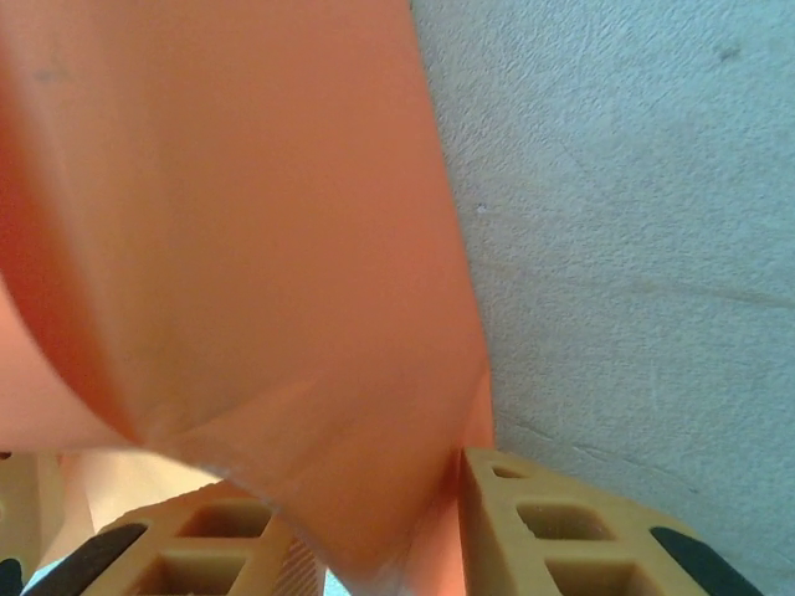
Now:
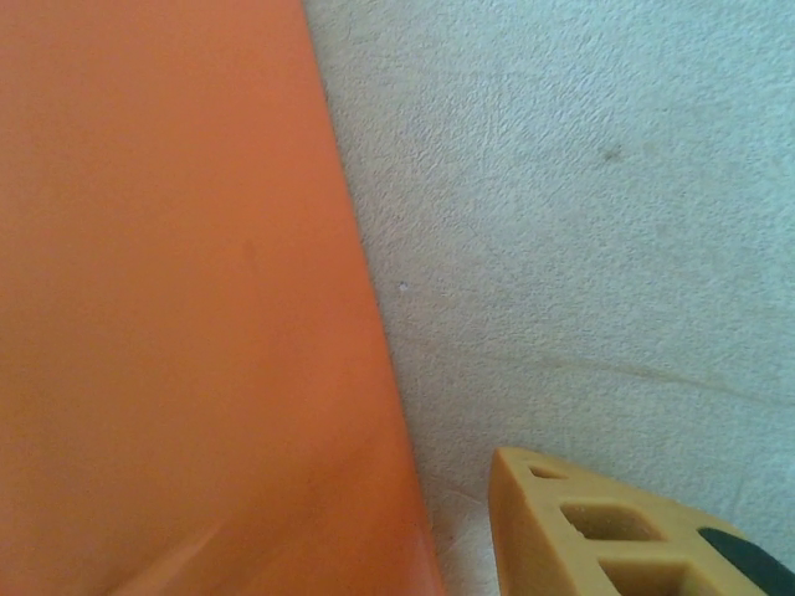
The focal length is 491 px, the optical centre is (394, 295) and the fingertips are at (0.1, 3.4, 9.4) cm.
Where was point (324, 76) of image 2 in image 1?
out of view
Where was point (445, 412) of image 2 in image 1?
[518, 343]
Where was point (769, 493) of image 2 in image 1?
out of view
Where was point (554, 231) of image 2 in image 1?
[655, 143]
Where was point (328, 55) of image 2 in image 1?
out of view
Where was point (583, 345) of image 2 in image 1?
[679, 268]
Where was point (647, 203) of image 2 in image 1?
[768, 106]
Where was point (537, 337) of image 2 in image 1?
[626, 259]
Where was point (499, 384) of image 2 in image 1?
[581, 311]
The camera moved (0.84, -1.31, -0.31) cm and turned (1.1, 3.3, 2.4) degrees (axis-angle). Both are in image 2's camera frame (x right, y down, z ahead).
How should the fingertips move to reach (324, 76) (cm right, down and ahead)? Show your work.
Match in image 1: out of view, so can't triangulate
Depth by eye: about 9.2 cm
Right of the camera = (x - centre x) * depth / focal length = (324 - 394) * 9.2 / 491 = -1.3 cm
Down from the camera = (y - centre y) * depth / focal length = (76 - 295) * 9.2 / 491 = -4.1 cm
Offset = (right, down, depth) - fingertips = (-1.3, -4.1, 9.2) - (0.1, 3.4, 9.4) = (-1.4, -7.5, -0.2) cm
Between the fingers? no
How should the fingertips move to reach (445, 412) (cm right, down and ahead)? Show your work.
Match in image 1: (518, 343)
Lens distortion: small
Corrected for the turn = (518, 343) rotated by (-1.1, -3.3, -2.4) degrees = (491, 347)
Disparity in y = 347 - 412 = -65 px
Pixels from centre = 347 - 295 = 52 px
Depth = (focal length * move down - pixels from centre * move ahead) / disparity = (491 * (-1.31) - 52 * (-0.31)) / (-65) = (-643.21 - (-16.12)) / (-65) = -627.09 / (-65) = 9.6 cm
Right of the camera = (x - centre x) * depth / focal length = (445 - 394) * 9.6 / 491 = 1.0 cm
Down from the camera = (y - centre y) * depth / focal length = (412 - 295) * 9.6 / 491 = 2.3 cm
Offset = (right, down, depth) - fingertips = (1.0, 2.3, 9.6) - (0.1, 3.4, 9.4) = (0.9, -1.1, 0.2) cm
Between the fingers? maybe
